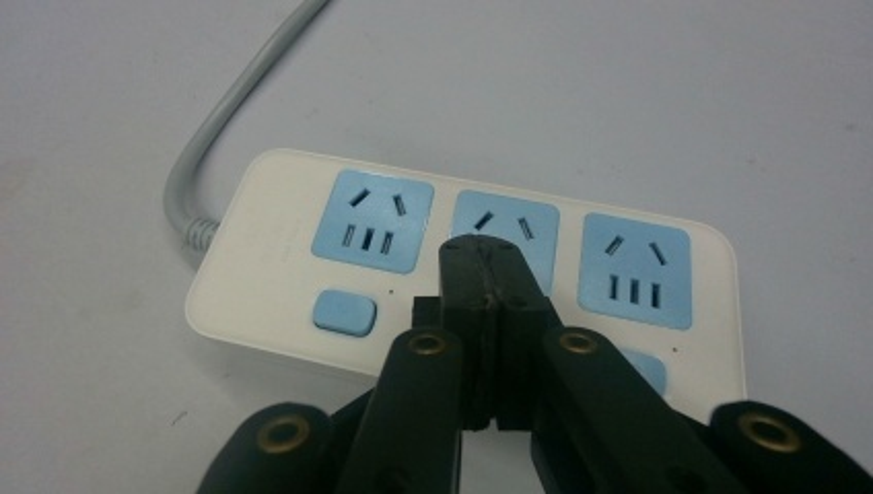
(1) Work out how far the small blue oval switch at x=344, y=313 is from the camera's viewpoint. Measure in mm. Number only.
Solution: 132
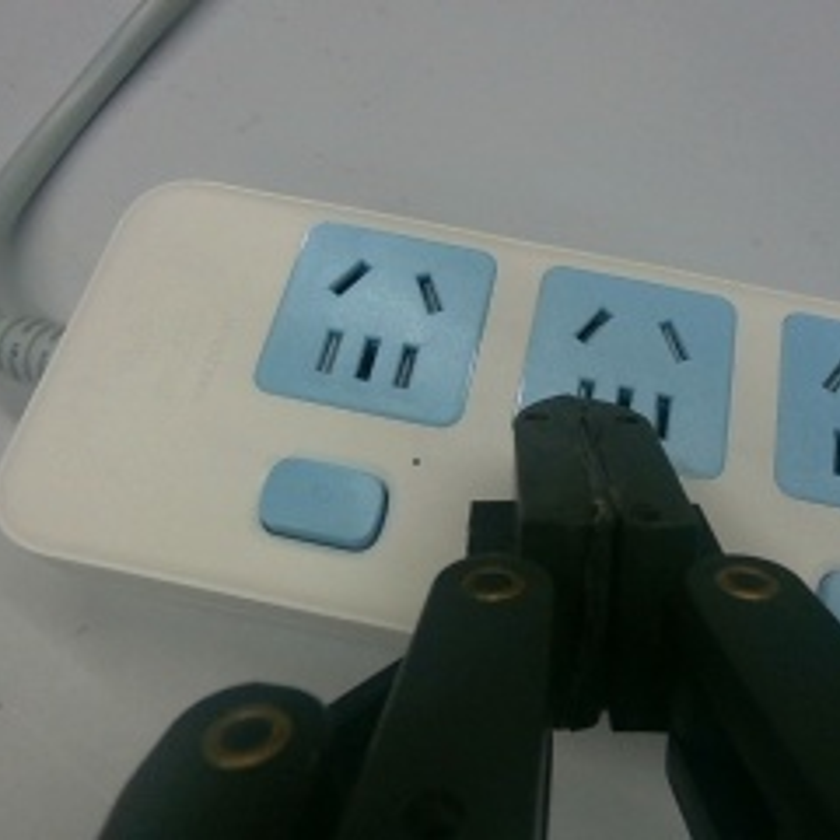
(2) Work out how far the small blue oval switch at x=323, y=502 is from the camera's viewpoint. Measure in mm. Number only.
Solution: 113
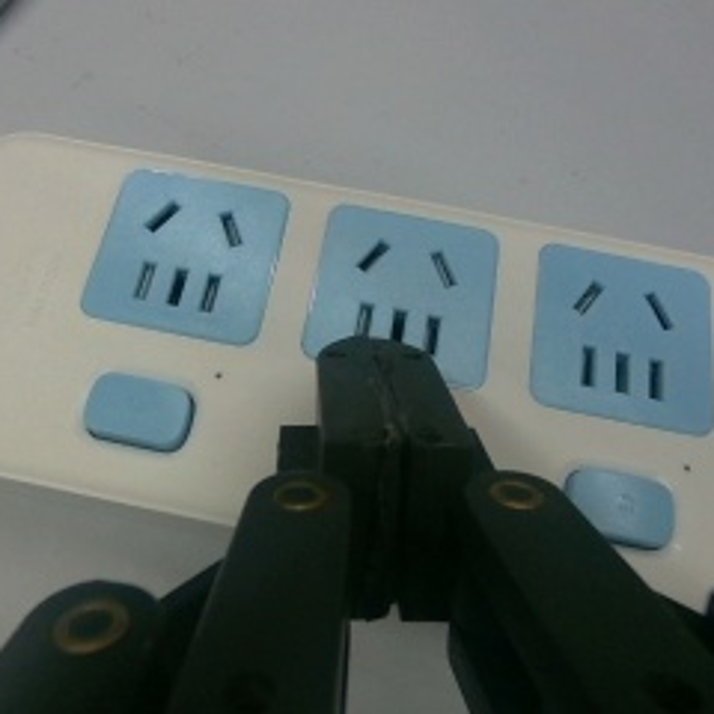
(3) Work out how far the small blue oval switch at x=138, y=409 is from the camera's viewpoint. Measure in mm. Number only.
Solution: 112
